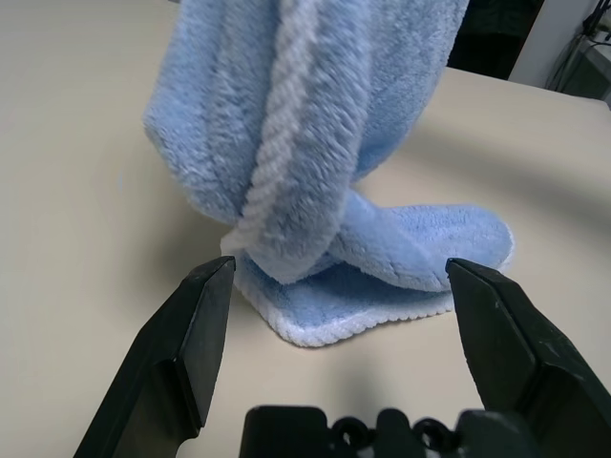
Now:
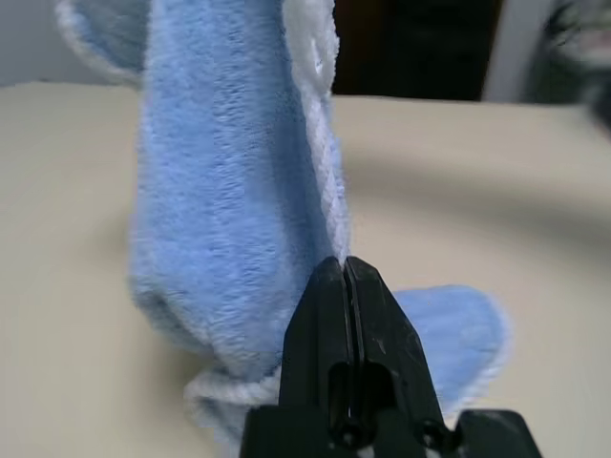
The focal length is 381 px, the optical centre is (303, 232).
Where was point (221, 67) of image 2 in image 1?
out of view
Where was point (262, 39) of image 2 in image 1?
out of view
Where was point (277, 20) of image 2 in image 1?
out of view
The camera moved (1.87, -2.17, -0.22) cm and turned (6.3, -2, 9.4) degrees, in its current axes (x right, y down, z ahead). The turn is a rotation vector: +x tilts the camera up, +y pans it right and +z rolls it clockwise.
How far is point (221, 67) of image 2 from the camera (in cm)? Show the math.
Match in image 1: out of view, so can't triangulate
Depth by eye ≈ 13.1 cm
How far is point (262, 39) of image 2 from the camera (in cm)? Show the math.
Match in image 1: out of view, so can't triangulate
Depth by eye ≈ 13.0 cm
